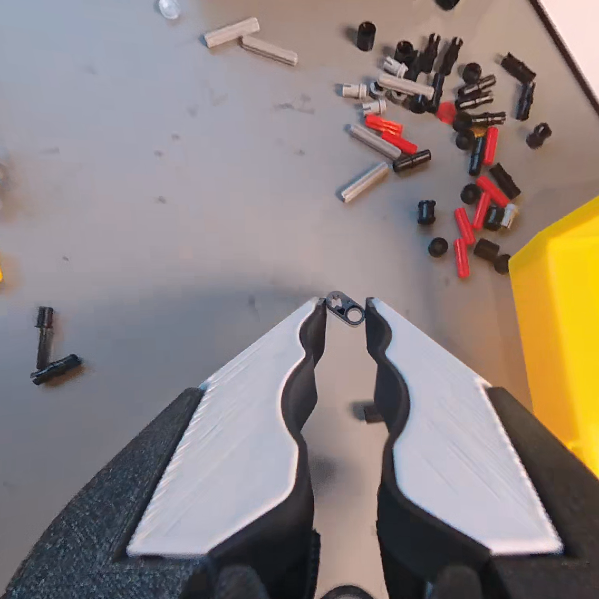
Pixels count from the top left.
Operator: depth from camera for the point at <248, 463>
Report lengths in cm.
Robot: 8 cm
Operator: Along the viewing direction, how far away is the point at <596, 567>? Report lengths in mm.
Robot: 52 mm
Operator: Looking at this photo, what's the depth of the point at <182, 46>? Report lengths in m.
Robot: 0.20 m
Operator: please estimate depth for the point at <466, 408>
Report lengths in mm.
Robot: 83 mm
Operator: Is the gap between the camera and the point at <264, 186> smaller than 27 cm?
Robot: Yep
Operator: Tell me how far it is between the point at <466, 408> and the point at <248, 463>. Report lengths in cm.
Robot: 5 cm
